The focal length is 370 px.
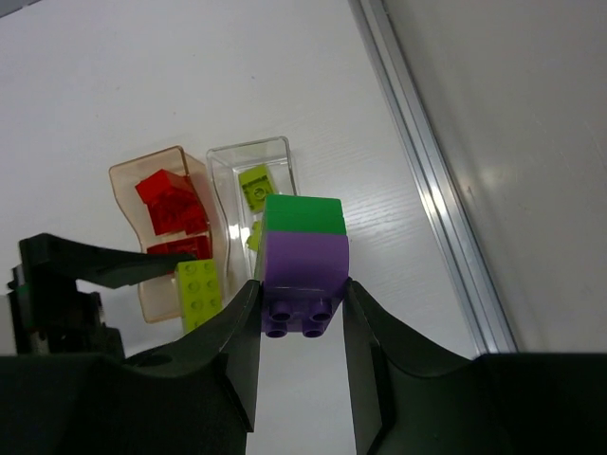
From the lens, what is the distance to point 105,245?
435 millimetres

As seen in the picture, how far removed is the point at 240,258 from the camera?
0.416 meters

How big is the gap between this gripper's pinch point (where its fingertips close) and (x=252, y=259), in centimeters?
27.3

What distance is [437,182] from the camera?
398mm

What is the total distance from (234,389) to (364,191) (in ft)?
1.112

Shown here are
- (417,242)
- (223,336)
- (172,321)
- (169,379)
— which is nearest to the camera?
(169,379)

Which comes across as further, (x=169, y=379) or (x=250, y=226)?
(x=250, y=226)

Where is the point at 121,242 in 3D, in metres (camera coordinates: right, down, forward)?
(-0.220, 0.012, 0.433)

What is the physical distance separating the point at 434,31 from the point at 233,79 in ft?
0.718

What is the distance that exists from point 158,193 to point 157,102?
15.7 centimetres

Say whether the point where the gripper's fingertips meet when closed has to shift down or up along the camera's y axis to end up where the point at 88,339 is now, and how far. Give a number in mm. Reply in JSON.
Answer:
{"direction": "down", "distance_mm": 57}

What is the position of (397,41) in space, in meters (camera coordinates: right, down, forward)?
(0.098, -0.214, 0.415)

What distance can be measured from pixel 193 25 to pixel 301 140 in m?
0.189

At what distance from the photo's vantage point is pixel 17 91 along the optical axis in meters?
0.453

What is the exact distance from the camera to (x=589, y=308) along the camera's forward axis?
25.2cm

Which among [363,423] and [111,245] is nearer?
[363,423]

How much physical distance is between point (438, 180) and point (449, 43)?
137mm

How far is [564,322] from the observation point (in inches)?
11.30

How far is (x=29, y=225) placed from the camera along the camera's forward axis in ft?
1.467

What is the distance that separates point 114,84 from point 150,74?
0.046 metres

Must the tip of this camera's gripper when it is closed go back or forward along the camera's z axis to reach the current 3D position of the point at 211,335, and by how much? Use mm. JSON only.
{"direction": "back", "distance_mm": 62}

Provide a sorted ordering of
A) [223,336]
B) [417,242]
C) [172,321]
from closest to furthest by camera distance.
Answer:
[223,336] < [417,242] < [172,321]

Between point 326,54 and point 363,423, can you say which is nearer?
point 363,423

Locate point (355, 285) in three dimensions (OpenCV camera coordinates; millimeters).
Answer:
(16, 19, 130)

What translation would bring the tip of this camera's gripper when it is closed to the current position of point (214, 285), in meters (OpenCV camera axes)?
(-0.080, 0.025, 0.175)

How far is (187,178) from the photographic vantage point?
0.367 metres

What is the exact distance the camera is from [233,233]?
1.366 feet
